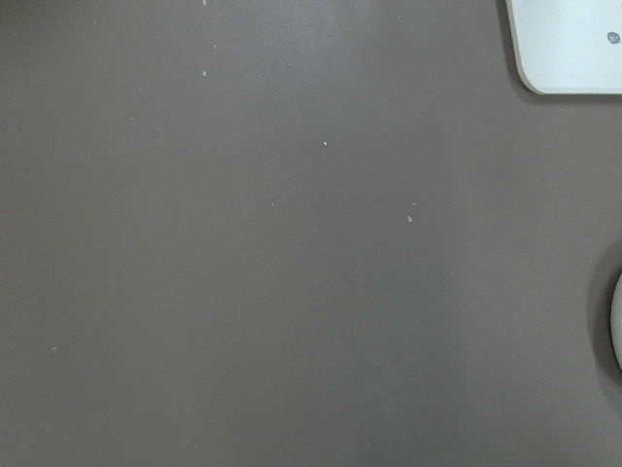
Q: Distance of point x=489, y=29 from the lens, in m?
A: 0.493 m
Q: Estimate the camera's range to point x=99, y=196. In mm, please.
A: 315 mm
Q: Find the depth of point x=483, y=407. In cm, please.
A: 44.9 cm
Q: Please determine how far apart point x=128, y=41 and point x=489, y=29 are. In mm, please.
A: 376 mm
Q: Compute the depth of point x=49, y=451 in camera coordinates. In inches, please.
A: 11.5 in
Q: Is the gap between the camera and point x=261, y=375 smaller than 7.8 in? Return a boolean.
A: false
